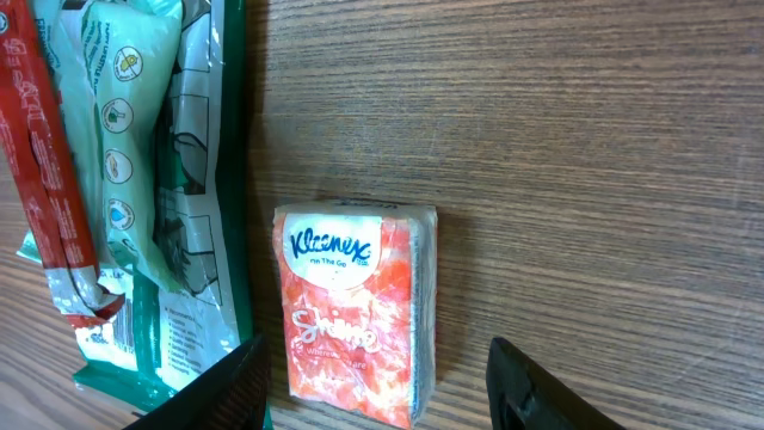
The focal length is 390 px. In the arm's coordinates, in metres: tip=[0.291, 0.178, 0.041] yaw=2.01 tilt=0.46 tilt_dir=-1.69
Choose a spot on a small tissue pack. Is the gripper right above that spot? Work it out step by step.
Small tissue pack: at (355, 307)
Going straight down, the gripper lands at: (411, 312)
Error right in the image ≈ -0.019 m
Error up in the image ≈ -0.001 m
Image right, in the arm's axes = (cos(yaw), sin(yaw)) = (cos(2.01), sin(2.01)) = (-0.425, 0.905)
Image up, in the arm's axes = (-sin(yaw), cos(yaw)) = (-0.905, -0.425)
Move = error right · image right + error up · image up = -0.019 · (-0.425, 0.905) + (-0.001) · (-0.905, -0.425) = (0.009, -0.017) m
New position = tip + move = (0.291, 0.178) + (0.009, -0.017) = (0.300, 0.161) m
Distance to move = √(0.009² + (-0.017)²) = 0.019 m
Lined up (within 0.02 m)? 0.019 < 0.02, so yes
